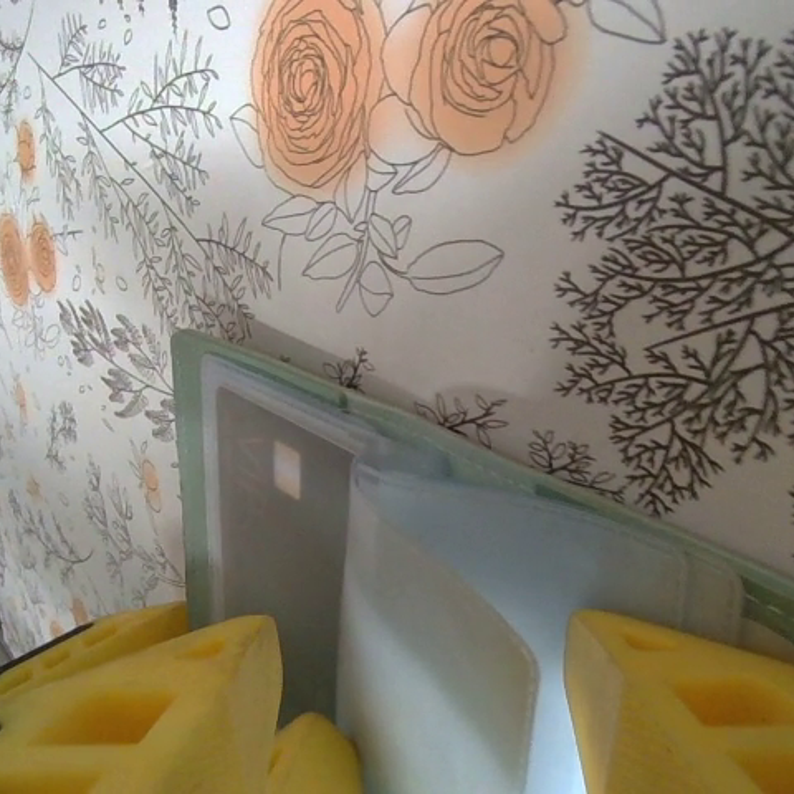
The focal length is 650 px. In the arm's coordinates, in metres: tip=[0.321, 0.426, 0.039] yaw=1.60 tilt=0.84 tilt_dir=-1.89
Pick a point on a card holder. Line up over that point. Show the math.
Card holder: pixel (189, 465)
Spot straight below the gripper: (487, 607)
Gap right in the image ≈ -0.094 m
Gap up in the image ≈ 0.006 m
Image right, in the arm's axes = (cos(yaw), sin(yaw)) = (cos(1.60), sin(1.60)) = (-0.029, 1.000)
Image up, in the arm's axes = (-sin(yaw), cos(yaw)) = (-1.000, -0.029)
Move = gap right * image right + gap up * image up = -0.094 * (-0.029, 1.000) + 0.006 * (-1.000, -0.029) = (-0.003, -0.094) m
Goal = tip + move = (0.321, 0.426) + (-0.003, -0.094) = (0.318, 0.332) m
Distance to move = sqrt((-0.003)^2 + (-0.094)^2) = 0.094 m
Lined up before moving (within 0.02 m)? 0.094 >= 0.02, so no
